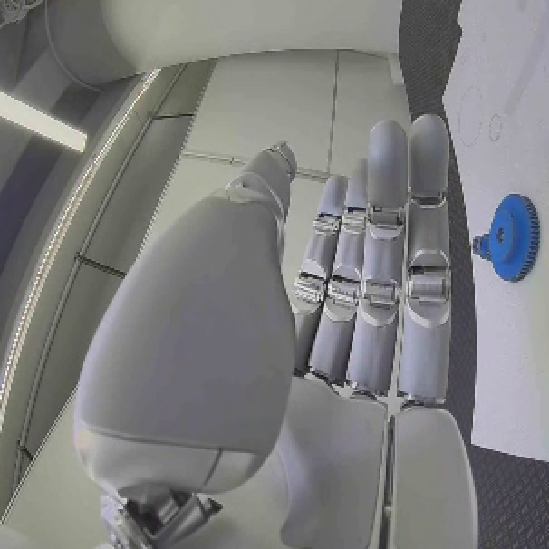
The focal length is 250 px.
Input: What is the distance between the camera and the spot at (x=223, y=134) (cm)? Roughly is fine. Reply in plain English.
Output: In camera coordinates, the spot at (x=223, y=134) has a depth of 129cm.
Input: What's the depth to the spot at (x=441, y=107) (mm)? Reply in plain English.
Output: The spot at (x=441, y=107) appears at a camera distance of 324mm.
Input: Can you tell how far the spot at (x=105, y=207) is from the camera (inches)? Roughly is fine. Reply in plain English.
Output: The distance between the lens and the spot at (x=105, y=207) is 65in.
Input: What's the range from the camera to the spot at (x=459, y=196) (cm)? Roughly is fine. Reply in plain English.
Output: From where the picture was taken, the spot at (x=459, y=196) is about 29cm away.
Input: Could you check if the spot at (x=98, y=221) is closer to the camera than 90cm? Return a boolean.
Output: False
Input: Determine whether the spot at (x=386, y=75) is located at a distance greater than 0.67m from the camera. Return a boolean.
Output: True
